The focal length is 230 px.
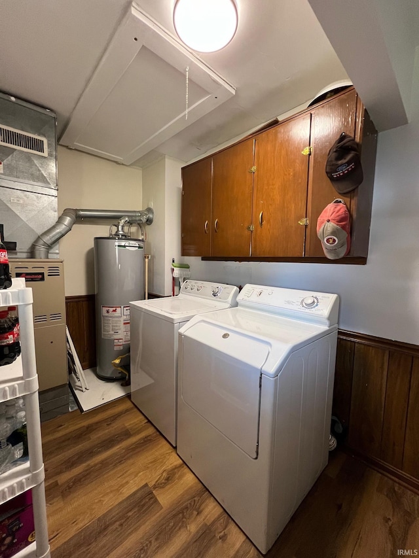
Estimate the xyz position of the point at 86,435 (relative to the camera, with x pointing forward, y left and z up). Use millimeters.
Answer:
(1715, 928, -1188)

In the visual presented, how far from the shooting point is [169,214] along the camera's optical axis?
8.78 feet

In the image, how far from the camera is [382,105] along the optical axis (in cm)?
112

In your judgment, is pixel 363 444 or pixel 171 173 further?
pixel 171 173

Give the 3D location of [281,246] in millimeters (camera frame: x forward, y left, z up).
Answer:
(1481, -473, 214)

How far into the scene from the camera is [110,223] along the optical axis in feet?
9.21

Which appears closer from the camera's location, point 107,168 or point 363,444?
point 363,444

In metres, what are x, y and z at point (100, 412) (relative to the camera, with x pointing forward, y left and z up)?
(1.98, 0.95, -1.16)

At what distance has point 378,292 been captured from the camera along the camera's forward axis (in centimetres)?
139

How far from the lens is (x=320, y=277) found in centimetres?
162

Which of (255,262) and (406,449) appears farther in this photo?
(255,262)

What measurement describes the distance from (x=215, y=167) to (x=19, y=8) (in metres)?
1.31

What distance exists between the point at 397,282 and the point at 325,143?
2.93 feet

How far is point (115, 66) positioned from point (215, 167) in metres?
0.89

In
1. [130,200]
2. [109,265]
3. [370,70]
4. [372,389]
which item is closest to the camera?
[370,70]

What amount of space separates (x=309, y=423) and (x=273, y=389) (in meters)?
0.48

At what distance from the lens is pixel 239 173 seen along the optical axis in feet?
5.64

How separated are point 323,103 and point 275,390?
1.50 m

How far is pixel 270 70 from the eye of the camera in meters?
1.41

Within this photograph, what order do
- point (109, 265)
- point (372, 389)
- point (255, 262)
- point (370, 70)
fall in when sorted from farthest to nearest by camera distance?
point (109, 265) > point (255, 262) > point (372, 389) > point (370, 70)

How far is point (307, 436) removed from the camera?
1.21 metres

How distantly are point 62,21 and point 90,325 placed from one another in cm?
253

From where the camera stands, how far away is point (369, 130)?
1219mm
